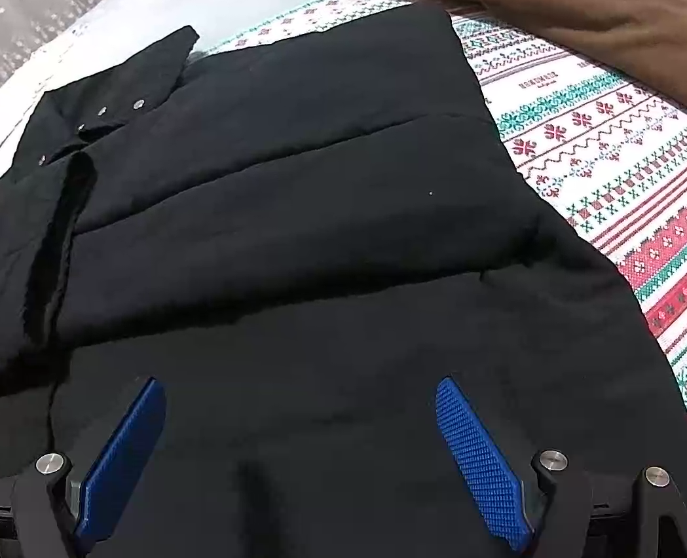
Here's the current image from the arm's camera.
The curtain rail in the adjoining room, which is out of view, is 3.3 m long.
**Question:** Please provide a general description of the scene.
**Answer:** A black padded garment is laid out on a white fabric decorated with red and green motifs. Two blue gripper fingers extend over it from the bottom of the view. Part of a brown item is visible at the upper right.

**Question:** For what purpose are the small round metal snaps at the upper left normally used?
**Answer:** Fastening clothing closed

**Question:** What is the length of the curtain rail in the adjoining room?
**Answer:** The curtain rail is 3.3 m long.

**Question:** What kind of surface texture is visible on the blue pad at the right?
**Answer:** A fine raised grid

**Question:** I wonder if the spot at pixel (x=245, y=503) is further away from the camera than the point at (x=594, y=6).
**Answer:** no

